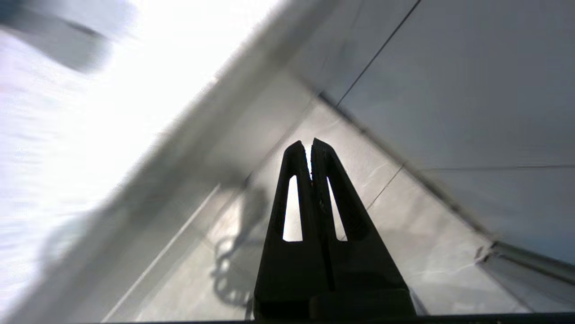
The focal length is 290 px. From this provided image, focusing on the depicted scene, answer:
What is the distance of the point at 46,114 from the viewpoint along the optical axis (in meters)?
0.159

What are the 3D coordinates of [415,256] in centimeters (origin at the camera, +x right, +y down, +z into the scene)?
(43.1, 30.4, 97.8)

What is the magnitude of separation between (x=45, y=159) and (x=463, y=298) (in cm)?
118.1

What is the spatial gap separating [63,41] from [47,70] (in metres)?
0.018

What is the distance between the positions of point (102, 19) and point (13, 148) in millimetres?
85

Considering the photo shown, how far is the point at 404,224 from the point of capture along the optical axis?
976mm

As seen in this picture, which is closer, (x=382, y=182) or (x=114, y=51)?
(x=114, y=51)

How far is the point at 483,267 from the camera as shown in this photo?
0.969 metres

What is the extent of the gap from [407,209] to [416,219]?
0.147 ft

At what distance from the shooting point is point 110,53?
6.33 inches

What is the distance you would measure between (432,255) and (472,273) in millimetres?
149

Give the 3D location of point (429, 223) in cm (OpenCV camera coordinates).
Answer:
(47.5, 19.1, 97.3)

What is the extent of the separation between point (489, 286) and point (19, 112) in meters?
1.237

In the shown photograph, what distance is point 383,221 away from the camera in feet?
3.213

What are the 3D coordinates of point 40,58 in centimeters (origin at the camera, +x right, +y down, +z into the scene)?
(-13.7, -6.0, 16.0)

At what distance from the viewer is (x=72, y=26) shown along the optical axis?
0.160 m

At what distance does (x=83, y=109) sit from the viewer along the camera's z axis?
167mm

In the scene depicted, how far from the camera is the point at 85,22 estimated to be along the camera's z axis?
16.1cm

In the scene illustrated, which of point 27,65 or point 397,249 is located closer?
point 27,65

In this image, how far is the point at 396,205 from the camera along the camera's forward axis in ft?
3.207
